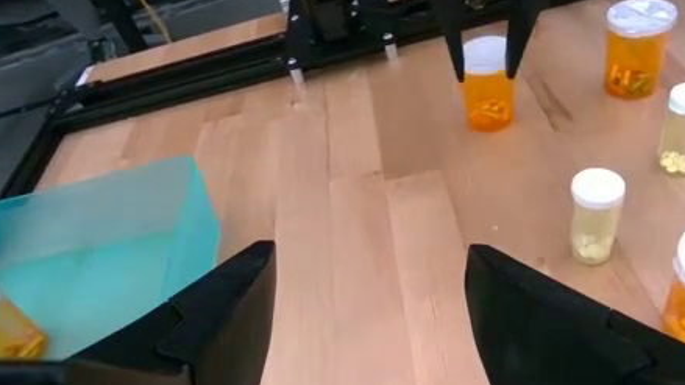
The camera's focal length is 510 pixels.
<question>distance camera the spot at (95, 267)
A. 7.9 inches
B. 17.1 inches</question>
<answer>B</answer>
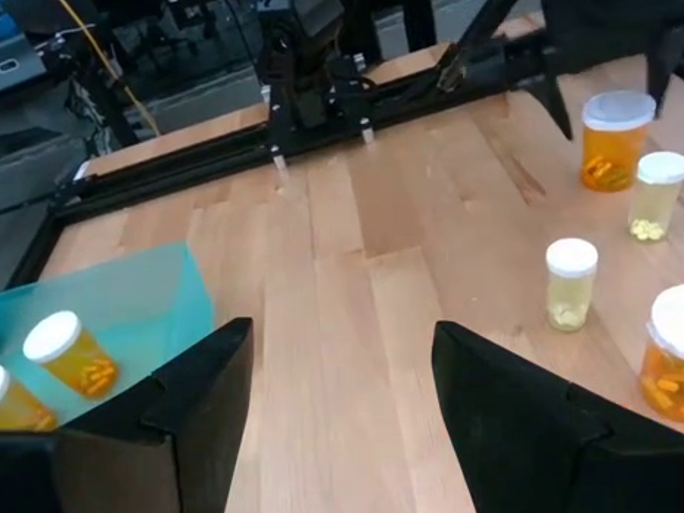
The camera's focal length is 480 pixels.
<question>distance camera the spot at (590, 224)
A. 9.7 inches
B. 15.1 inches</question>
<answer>B</answer>
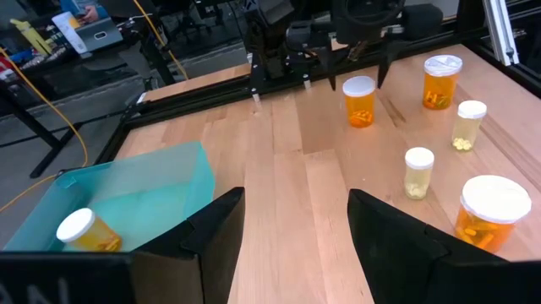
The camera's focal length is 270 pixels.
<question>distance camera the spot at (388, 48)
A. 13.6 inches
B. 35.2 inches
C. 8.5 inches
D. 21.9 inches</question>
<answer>A</answer>
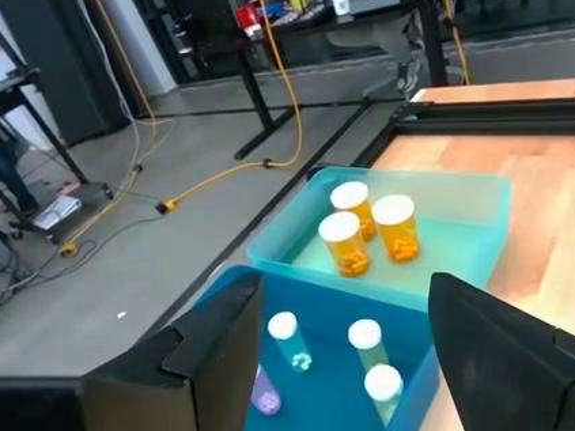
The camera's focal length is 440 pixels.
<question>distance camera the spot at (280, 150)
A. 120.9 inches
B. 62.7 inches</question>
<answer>A</answer>
